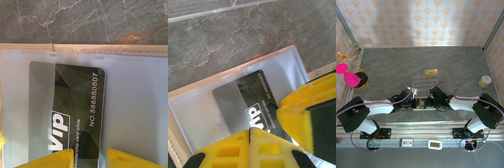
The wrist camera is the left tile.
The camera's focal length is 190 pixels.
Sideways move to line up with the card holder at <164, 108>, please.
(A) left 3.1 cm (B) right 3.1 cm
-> (B) right 3.1 cm
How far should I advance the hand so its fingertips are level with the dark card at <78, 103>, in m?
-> 0.018 m
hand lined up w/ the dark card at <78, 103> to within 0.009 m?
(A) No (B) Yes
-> (A) No
